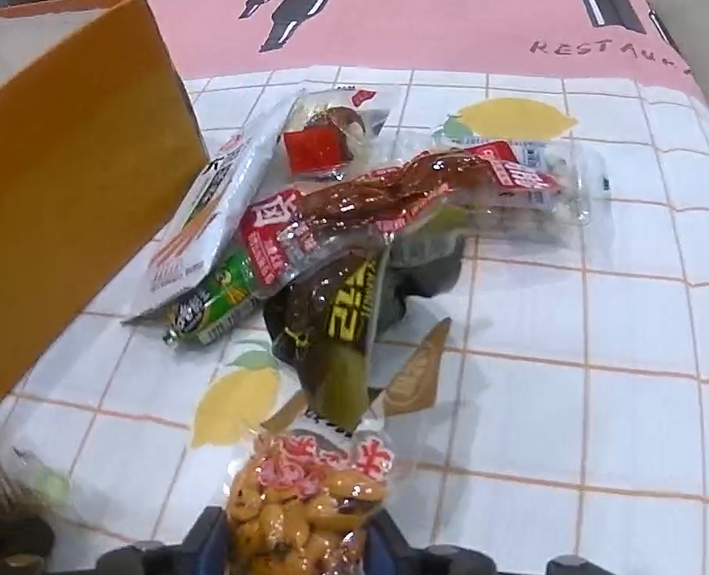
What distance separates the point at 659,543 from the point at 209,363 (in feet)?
0.598

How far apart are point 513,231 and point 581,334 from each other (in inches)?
2.30

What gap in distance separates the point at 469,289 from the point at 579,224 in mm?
66

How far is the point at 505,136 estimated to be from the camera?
302 millimetres

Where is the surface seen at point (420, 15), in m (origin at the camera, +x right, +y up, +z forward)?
(0.054, 0.215, 0.422)

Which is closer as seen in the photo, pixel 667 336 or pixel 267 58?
pixel 667 336

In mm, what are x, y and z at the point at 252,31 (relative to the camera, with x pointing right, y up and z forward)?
(-78, 214, 444)

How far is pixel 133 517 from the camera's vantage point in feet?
0.622

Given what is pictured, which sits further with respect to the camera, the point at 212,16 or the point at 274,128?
the point at 212,16

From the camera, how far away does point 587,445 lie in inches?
7.32

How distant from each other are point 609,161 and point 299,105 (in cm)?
16.0

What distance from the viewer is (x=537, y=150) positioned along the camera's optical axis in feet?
0.868

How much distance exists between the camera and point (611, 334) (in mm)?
213

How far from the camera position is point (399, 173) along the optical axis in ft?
0.808

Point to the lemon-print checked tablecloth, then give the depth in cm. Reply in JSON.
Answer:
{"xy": [618, 406], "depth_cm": 19.3}

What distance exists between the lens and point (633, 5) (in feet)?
1.356

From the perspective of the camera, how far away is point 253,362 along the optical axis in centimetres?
22.7

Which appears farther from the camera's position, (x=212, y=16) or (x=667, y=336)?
(x=212, y=16)
